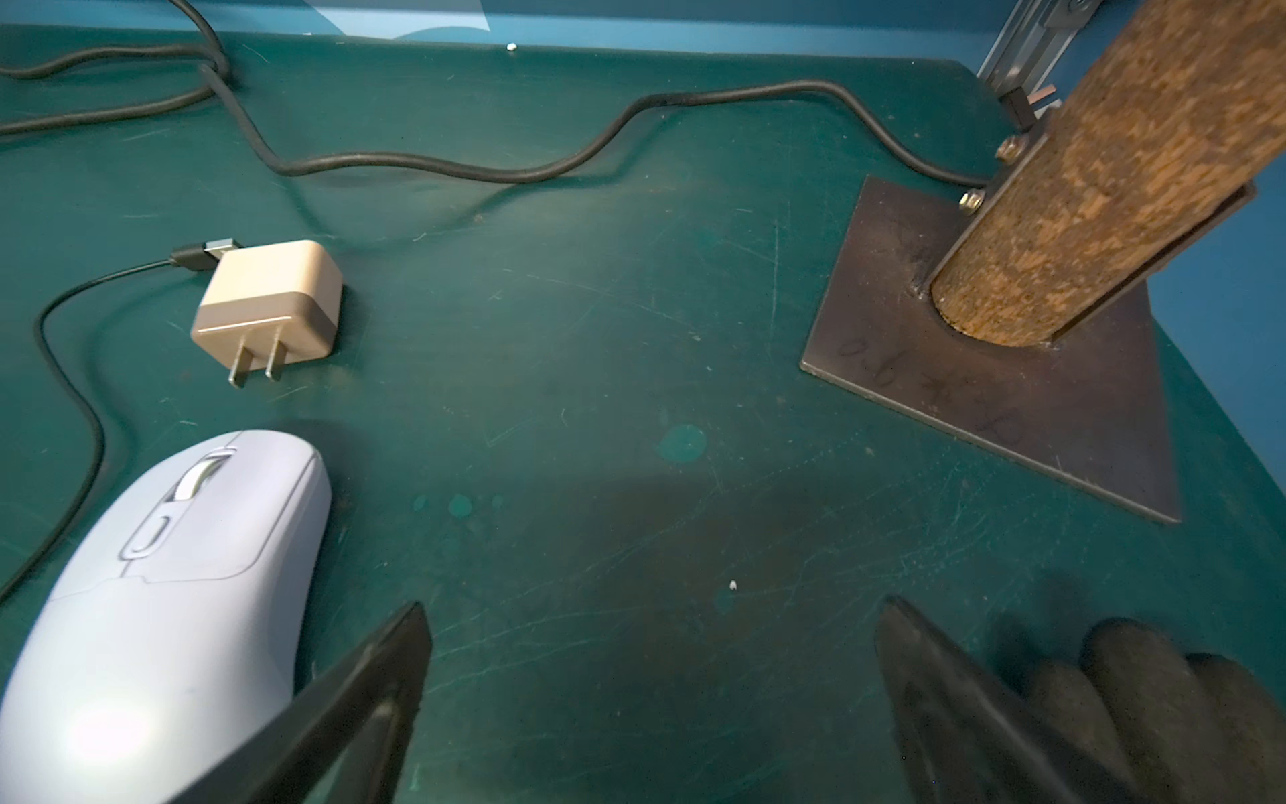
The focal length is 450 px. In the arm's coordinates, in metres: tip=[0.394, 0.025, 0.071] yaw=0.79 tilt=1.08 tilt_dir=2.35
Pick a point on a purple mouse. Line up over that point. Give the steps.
Purple mouse: at (175, 591)
Spot straight below the gripper: (636, 669)
Error right in the image ≈ -0.128 m
Error up in the image ≈ 0.011 m
Image right, in the arm's axes = (cos(yaw), sin(yaw)) = (cos(0.79), sin(0.79)) = (0.704, 0.710)
Image up, in the arm's axes = (-sin(yaw), cos(yaw)) = (-0.710, 0.704)
Move = error right · image right + error up · image up = -0.128 · (0.704, 0.710) + 0.011 · (-0.710, 0.704) = (-0.098, -0.083) m
Goal = tip + move = (0.394, 0.025) + (-0.098, -0.083) = (0.296, -0.058) m
Length of the move = √((-0.098)² + (-0.083)²) = 0.128 m
Lined up already (within 0.02 m)? 0.128 ≥ 0.02, so no
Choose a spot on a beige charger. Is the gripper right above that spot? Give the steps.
Beige charger: at (268, 307)
Spot straight below the gripper: (636, 669)
Error right in the image ≈ -0.152 m
Error up in the image ≈ 0.112 m
Image right, in the arm's axes = (cos(yaw), sin(yaw)) = (cos(0.79), sin(0.79)) = (0.704, 0.710)
Image up, in the arm's axes = (-sin(yaw), cos(yaw)) = (-0.710, 0.704)
Move = error right · image right + error up · image up = -0.152 · (0.704, 0.710) + 0.112 · (-0.710, 0.704) = (-0.187, -0.029) m
Goal = tip + move = (0.394, 0.025) + (-0.187, -0.029) = (0.207, -0.004) m
Length of the move = √((-0.187)² + (-0.029)²) = 0.189 m
Lined up (within 0.02 m)? 0.189 ≥ 0.02, so no
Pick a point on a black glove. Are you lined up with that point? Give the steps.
Black glove: at (1147, 695)
Spot straight below the gripper: (636, 669)
Error right in the image ≈ 0.146 m
Error up in the image ≈ -0.006 m
Image right, in the arm's axes = (cos(yaw), sin(yaw)) = (cos(0.79), sin(0.79)) = (0.704, 0.710)
Image up, in the arm's axes = (-sin(yaw), cos(yaw)) = (-0.710, 0.704)
Move = error right · image right + error up · image up = 0.146 · (0.704, 0.710) + (-0.006) · (-0.710, 0.704) = (0.107, 0.099) m
Goal = tip + move = (0.394, 0.025) + (0.107, 0.099) = (0.501, 0.124) m
Length of the move = √(0.107² + 0.099²) = 0.146 m
Lined up (within 0.02 m)? 0.146 ≥ 0.02, so no
